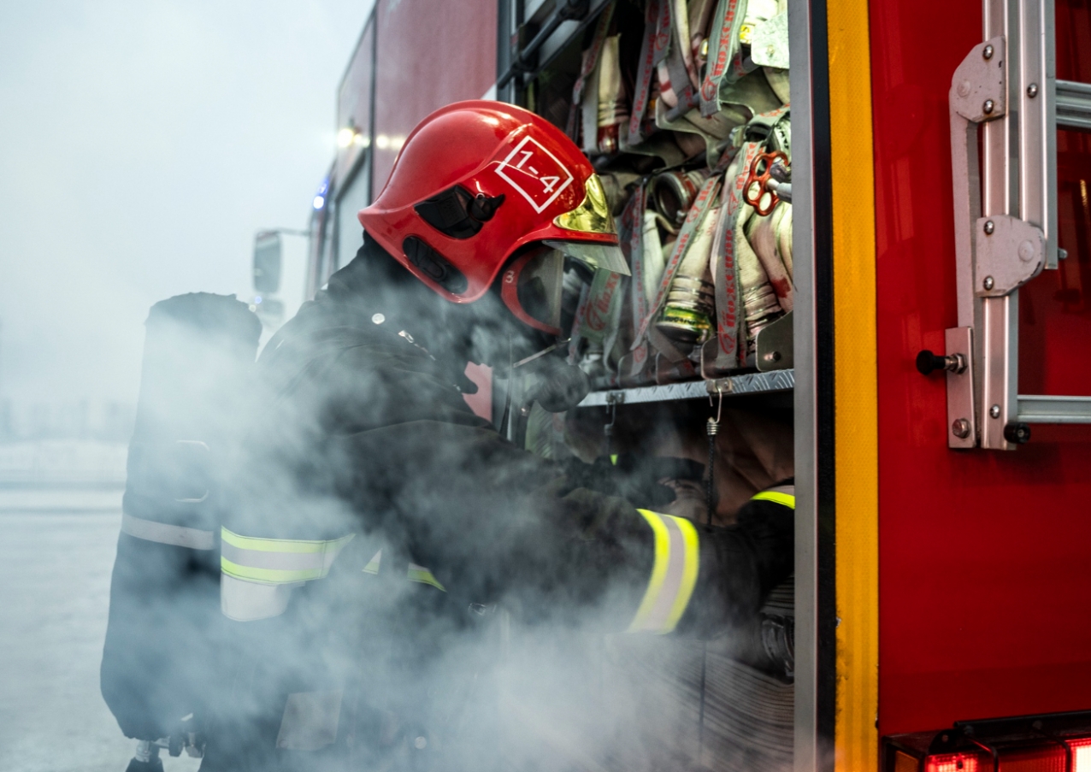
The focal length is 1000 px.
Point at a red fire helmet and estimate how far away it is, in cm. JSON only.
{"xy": [492, 207], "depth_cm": 133.6}
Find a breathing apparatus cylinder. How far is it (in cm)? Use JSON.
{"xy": [176, 513], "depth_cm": 120.0}
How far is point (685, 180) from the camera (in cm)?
163.0
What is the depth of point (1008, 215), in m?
0.874
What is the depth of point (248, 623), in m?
1.103
